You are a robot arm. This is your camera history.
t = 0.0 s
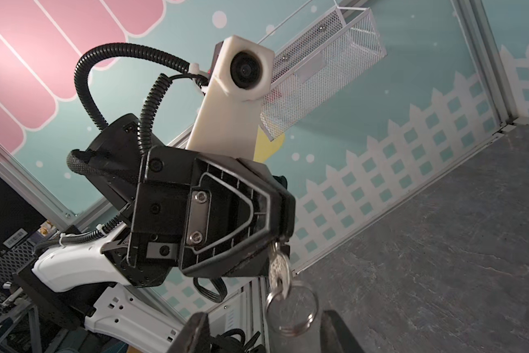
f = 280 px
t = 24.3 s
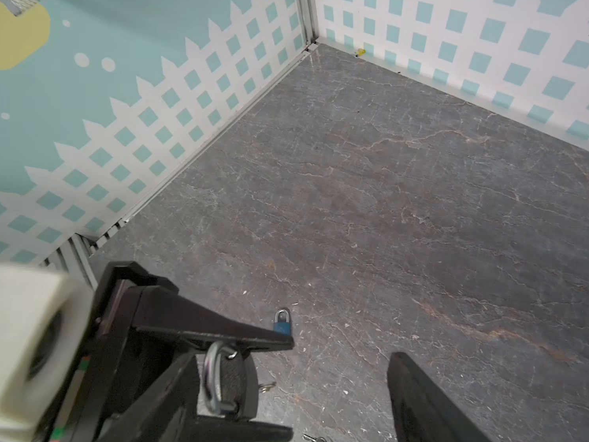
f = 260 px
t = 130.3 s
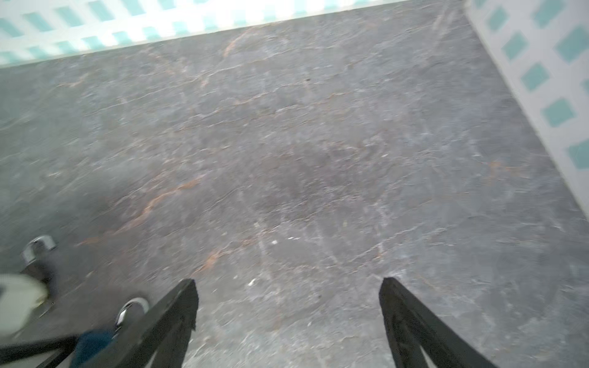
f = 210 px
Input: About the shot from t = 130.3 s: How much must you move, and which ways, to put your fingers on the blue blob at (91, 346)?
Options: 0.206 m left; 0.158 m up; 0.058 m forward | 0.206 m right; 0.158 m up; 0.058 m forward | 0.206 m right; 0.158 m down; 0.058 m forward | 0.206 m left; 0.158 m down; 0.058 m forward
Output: 0.206 m left; 0.158 m down; 0.058 m forward
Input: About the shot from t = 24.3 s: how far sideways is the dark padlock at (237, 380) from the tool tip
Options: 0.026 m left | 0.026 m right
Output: 0.026 m left
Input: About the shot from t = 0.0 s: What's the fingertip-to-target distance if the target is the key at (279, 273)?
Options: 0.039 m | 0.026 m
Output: 0.026 m
